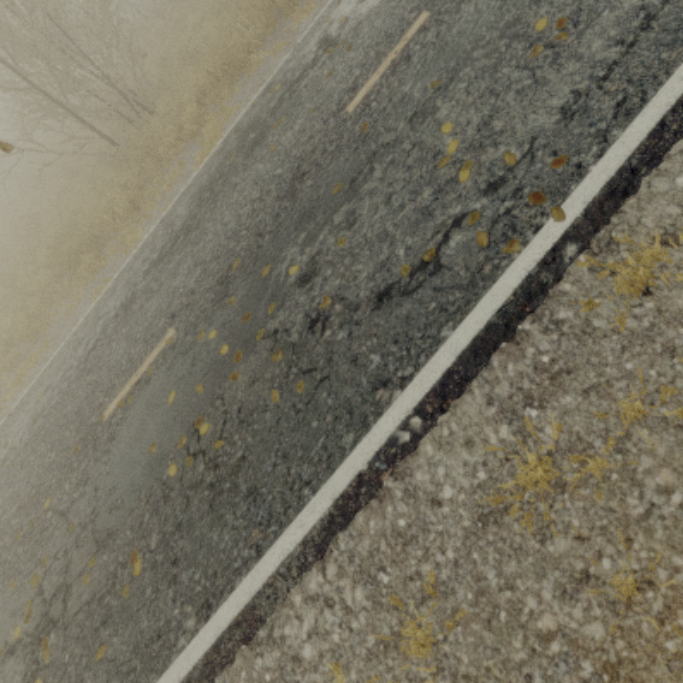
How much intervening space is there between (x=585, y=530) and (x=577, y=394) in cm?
79

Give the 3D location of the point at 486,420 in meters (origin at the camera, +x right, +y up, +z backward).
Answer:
(0.99, -0.52, -3.74)

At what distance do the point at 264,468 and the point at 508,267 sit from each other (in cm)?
266

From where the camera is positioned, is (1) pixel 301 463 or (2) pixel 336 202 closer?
(1) pixel 301 463

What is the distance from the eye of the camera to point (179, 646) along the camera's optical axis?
4802 millimetres

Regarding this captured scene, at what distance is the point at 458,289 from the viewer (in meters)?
4.18

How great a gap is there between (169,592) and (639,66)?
575 centimetres

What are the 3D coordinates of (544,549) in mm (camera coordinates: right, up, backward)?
(1166, -1168, -3177)

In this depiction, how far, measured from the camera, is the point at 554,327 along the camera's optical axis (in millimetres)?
3632

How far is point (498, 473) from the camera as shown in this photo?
3557 mm

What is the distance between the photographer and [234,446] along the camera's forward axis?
5.31 meters

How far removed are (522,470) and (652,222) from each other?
1825mm

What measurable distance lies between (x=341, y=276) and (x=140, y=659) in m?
3.67

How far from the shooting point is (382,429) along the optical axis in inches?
165

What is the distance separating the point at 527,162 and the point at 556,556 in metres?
2.84

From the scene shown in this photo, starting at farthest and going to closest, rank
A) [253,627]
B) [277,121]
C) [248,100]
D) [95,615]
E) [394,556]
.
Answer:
[248,100] > [277,121] > [95,615] > [253,627] > [394,556]

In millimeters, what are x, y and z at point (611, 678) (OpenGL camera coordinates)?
(1313, -1610, -2729)

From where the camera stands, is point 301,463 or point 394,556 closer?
point 394,556

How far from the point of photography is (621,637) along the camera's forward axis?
275 cm

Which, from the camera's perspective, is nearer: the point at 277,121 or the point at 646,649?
the point at 646,649

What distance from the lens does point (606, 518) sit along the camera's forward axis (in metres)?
3.00

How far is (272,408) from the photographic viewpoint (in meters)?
5.15

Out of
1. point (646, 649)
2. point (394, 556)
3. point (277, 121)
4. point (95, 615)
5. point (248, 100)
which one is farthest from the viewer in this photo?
point (248, 100)
